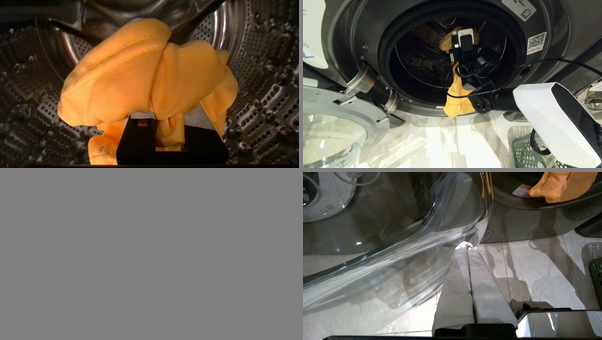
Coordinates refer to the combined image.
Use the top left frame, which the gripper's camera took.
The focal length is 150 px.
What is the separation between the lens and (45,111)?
386 millimetres

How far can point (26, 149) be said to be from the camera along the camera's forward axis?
0.310 meters

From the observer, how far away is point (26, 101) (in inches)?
13.97

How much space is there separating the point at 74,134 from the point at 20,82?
18.1cm

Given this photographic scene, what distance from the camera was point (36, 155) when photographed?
1.044 feet

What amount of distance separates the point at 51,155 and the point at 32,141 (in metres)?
0.052

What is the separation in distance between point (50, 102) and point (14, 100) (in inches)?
3.16

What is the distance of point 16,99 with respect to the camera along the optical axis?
337 millimetres

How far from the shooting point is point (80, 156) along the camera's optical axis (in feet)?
1.264

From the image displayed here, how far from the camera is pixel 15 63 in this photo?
1.091 ft

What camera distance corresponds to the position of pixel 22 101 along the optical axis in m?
0.347

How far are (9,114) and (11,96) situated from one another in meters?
0.040

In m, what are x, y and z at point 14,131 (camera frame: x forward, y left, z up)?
(0.309, 0.278, -0.096)

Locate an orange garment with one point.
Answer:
[130,77]

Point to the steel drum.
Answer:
(262, 77)

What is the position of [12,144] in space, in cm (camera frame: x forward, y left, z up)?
(29.4, 26.9, -11.7)
